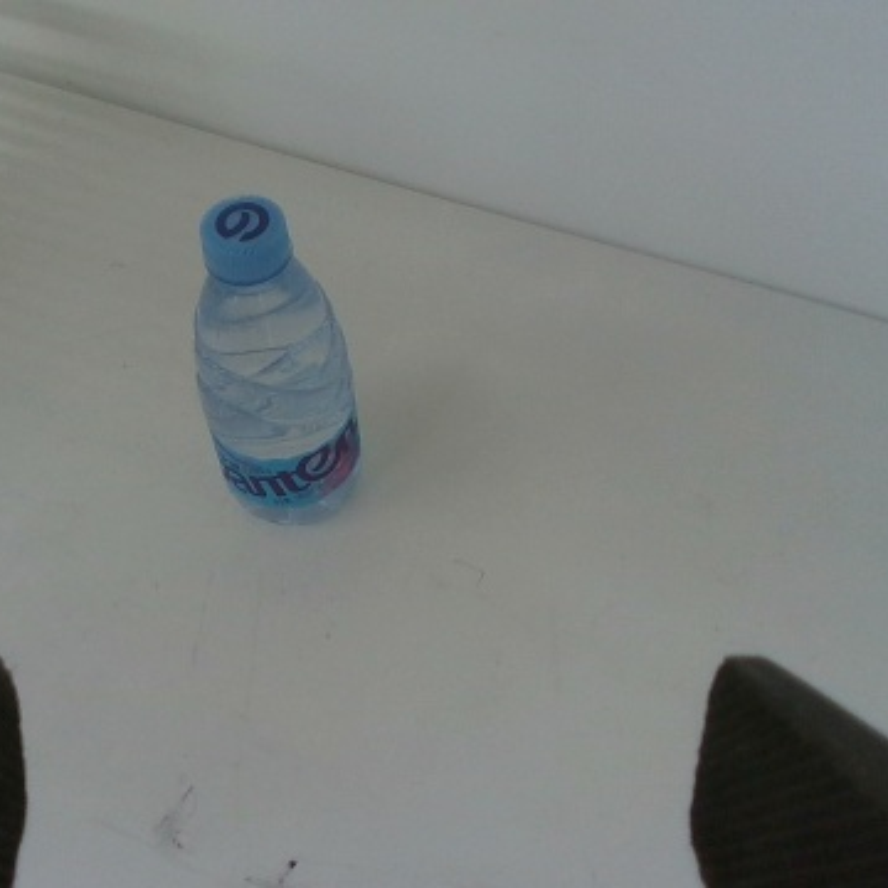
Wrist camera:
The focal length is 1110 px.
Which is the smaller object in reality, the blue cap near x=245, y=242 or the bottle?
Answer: blue cap
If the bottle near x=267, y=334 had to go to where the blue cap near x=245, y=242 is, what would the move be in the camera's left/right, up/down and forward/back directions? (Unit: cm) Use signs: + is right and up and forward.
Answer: -0.7, +2.9, -3.1
